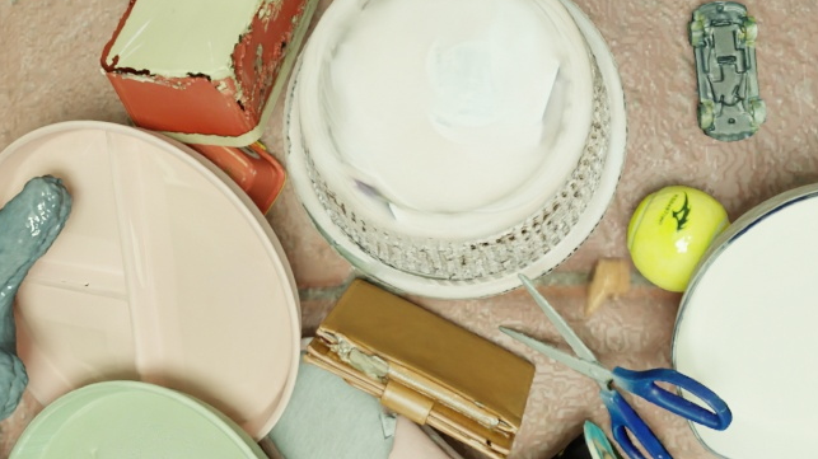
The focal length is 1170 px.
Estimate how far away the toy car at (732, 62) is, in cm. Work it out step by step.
Endpoints: (719, 0), (734, 141)
True size: about 9.1 cm
Size in pixels = sqrt((734 - 719)^2 + (141 - 0)^2) = 142 px
Depth = focal length * true size / size in pixels = 1170 * 9.1 / 142 = 75.0 cm
